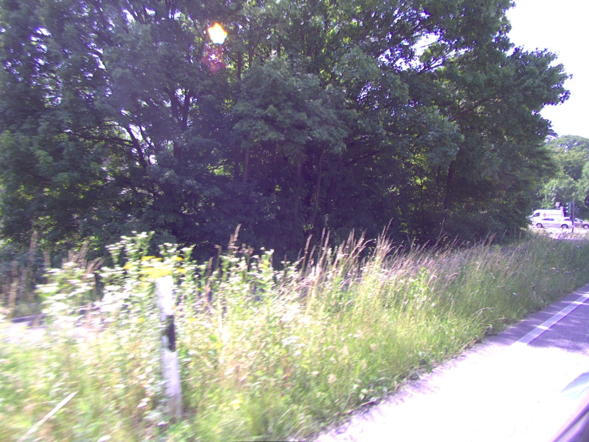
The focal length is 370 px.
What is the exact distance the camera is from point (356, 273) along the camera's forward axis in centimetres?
1081

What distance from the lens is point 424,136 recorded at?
10288 mm

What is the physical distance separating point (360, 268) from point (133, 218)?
7.08 metres

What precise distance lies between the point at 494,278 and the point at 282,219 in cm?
876

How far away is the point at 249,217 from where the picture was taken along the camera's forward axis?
35.0 ft

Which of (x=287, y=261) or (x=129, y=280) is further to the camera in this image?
(x=287, y=261)

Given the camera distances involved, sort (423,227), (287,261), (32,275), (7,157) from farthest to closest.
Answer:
(423,227) > (287,261) > (7,157) > (32,275)

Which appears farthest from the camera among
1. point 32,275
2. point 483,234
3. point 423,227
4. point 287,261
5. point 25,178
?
point 483,234

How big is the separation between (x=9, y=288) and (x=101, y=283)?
172 centimetres

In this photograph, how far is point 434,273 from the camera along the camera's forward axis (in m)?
7.09

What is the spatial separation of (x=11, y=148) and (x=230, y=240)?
5547mm

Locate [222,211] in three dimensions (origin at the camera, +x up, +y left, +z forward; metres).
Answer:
(0.25, 2.12, 10.66)

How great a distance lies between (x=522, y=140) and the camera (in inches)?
569

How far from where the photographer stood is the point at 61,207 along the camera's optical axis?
28.9 feet

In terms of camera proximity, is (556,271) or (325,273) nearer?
(556,271)

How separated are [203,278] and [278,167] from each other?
18.7 feet

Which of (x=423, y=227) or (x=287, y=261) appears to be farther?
(x=423, y=227)

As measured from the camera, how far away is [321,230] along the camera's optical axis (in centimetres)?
1598

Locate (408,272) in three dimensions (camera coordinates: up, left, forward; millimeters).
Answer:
(-818, -1884, 6184)

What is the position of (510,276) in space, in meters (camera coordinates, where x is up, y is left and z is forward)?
(-0.96, -3.89, 6.87)

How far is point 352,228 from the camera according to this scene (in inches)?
559

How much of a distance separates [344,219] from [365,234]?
1.71 meters

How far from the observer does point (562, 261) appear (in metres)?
9.64
